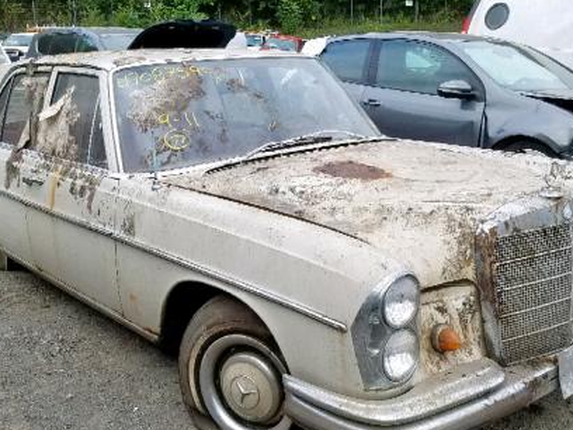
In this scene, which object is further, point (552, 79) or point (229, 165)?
point (552, 79)

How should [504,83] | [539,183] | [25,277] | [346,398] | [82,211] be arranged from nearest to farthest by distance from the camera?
[346,398] → [539,183] → [82,211] → [25,277] → [504,83]

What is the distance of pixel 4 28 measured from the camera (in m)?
34.8

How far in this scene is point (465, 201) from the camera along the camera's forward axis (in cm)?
294

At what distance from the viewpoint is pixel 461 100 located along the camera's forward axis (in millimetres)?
6576

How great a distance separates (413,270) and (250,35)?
664 inches

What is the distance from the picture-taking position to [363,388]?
2.47m

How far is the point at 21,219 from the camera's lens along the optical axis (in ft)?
14.7

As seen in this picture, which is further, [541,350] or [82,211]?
[82,211]

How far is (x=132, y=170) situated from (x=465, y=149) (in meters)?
1.77

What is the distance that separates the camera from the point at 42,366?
13.1 feet

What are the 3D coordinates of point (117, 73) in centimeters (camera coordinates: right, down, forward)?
(-87, -73, 384)

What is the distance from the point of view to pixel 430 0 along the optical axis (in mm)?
36440

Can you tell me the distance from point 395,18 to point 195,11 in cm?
975

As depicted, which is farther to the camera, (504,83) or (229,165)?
(504,83)

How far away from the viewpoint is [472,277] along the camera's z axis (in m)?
2.71

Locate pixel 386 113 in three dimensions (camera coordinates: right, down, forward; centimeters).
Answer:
(96, -97, 706)

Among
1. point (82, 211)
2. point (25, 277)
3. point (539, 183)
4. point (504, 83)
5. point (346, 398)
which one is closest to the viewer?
point (346, 398)

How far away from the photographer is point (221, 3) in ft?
115

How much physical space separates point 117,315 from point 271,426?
1.13 m

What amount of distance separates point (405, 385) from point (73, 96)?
8.37 ft

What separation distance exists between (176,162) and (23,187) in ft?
4.16

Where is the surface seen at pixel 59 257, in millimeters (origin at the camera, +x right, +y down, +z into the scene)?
(-1242, 233, 4111)
